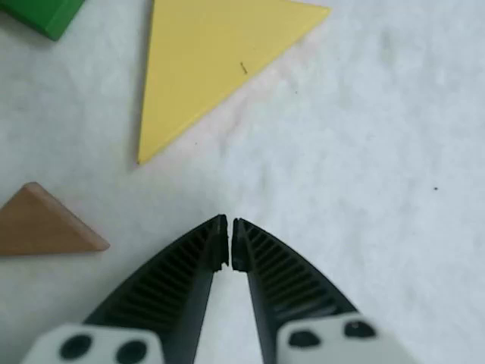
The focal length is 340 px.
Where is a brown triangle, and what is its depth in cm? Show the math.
Position in the image: (42, 227)
Edges: (52, 195), (54, 253)
Size in the image = sqrt((54 - 52)^2 + (253 - 195)^2) = 58 px
Physical size: about 1.9 cm
Distance from the camera = focal length * physical size / size in the image = 340 * 1.9 / 58 = 11.1 cm
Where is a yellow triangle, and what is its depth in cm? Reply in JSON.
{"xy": [204, 61], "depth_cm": 13.1}
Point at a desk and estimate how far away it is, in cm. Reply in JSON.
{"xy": [379, 152], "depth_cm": 14.1}
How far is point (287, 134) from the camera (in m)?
0.136
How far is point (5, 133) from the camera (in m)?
0.121
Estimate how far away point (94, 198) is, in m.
0.124
